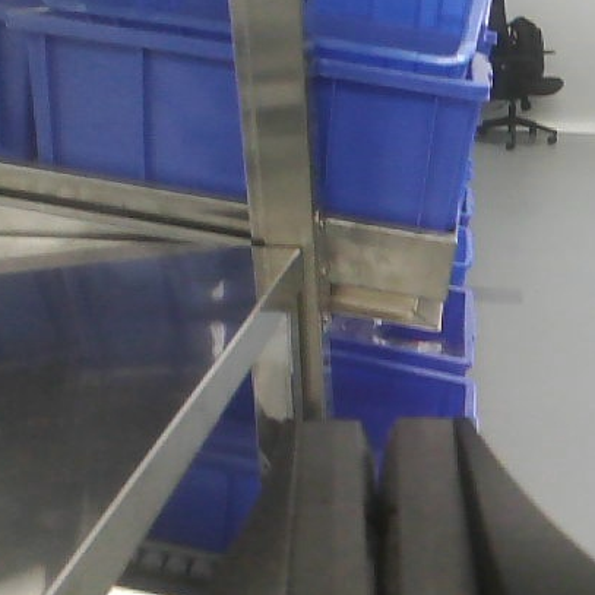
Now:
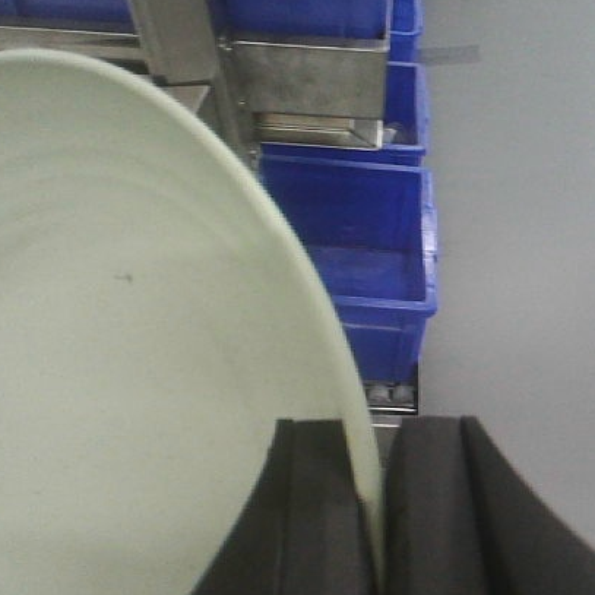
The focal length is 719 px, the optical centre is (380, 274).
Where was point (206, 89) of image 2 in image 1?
[297, 252]
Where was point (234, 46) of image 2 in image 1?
[325, 222]
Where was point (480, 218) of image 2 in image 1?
[516, 448]
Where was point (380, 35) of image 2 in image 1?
[451, 230]
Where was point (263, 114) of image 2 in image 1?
[339, 287]
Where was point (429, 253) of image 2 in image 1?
hidden
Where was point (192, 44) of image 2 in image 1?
[291, 213]
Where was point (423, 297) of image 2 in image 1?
hidden
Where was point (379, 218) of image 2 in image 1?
hidden
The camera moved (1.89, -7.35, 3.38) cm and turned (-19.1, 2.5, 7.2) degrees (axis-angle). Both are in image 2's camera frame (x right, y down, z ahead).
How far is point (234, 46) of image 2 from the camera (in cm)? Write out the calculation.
Match in image 1: (325, 222)
Lens distortion: small
Without the rotation = (325, 222) rotated by (19.1, -2.5, -7.2) degrees = (264, -24)
Parallax in y = -24 - 46 = -70 px
Pixels from centre = -24 - 274 = -298 px
Depth = (focal length * move down - pixels from centre * move ahead) / parallax = (719 * (-7.35) - (-298) * 3.38) / (-70) = (-5284.65 - (-1007.24)) / (-70) = -4277.41 / (-70) = 61.1 cm
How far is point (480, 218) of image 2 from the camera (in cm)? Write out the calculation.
Match in image 1: (516, 448)
Lens distortion: small
Without the rotation = (516, 448) rotated by (19.1, -2.5, -7.2) degrees = (486, 189)
Parallax in y = 189 - 218 = -29 px
Pixels from centre = 189 - 274 = -85 px
Depth = (focal length * move down - pixels from centre * move ahead) / parallax = (719 * (-7.35) - (-85) * 3.38) / (-29) = (-5284.65 - (-287.3)) / (-29) = -4997.35 / (-29) = 172.3 cm
